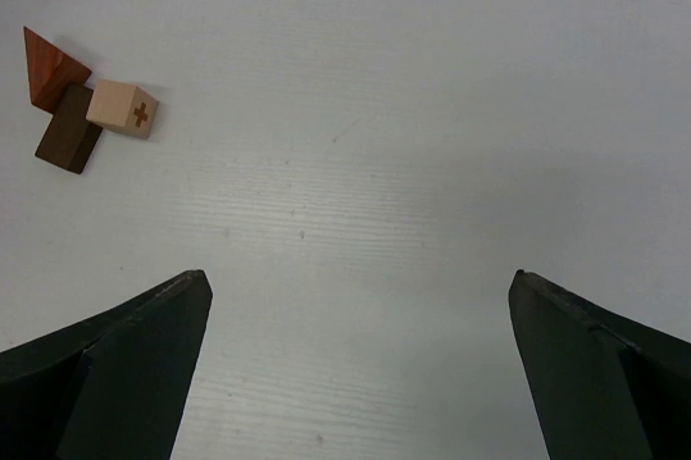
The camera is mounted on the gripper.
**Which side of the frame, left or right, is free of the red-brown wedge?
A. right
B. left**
A.

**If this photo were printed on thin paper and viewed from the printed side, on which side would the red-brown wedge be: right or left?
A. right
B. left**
B.

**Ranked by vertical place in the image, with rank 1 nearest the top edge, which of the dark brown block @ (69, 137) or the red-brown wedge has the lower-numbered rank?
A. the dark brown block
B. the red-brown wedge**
B.

